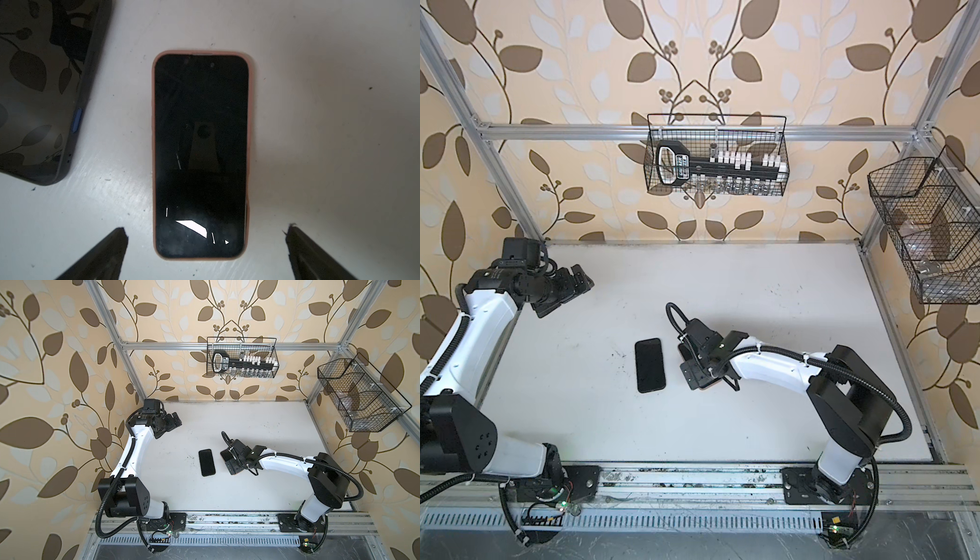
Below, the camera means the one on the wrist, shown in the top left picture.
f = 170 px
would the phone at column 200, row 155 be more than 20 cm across no
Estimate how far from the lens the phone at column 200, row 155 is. I'd estimate 130 mm.
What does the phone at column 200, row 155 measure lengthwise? around 153 mm
